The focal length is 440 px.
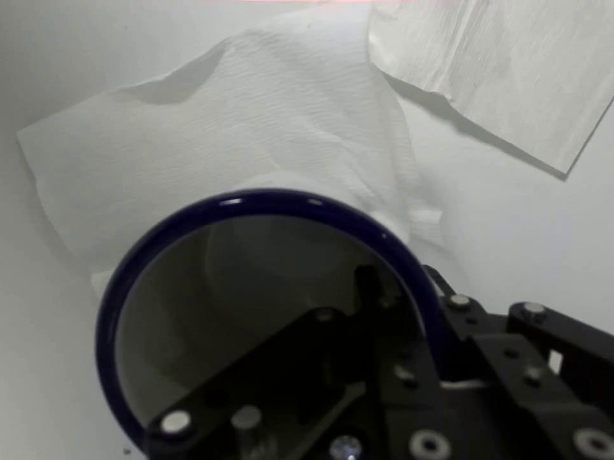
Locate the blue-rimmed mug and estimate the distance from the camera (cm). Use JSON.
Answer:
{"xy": [227, 299], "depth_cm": 20.2}

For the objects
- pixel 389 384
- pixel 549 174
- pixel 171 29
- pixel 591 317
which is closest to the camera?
pixel 389 384

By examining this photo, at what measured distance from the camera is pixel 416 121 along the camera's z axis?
21.6 cm

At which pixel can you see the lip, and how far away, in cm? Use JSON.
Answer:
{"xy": [270, 202], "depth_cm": 12.6}

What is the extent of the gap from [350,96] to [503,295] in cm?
14.0

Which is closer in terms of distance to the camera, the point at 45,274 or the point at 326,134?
the point at 326,134

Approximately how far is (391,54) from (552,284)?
0.507 ft

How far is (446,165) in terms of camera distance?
0.732 feet

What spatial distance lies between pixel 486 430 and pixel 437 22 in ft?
0.588

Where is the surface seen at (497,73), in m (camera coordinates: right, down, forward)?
(0.090, -0.074, 0.206)

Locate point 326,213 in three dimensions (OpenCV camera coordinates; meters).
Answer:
(0.006, -0.005, 0.125)

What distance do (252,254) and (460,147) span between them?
0.117 m

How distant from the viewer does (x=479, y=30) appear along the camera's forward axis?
201mm

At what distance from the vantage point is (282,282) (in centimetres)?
20.3

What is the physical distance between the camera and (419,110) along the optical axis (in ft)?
0.702

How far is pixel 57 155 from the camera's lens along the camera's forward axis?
0.223m

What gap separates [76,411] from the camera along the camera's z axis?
0.898 ft

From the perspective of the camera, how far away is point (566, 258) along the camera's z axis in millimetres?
239

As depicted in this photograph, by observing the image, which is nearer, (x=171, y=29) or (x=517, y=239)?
(x=171, y=29)
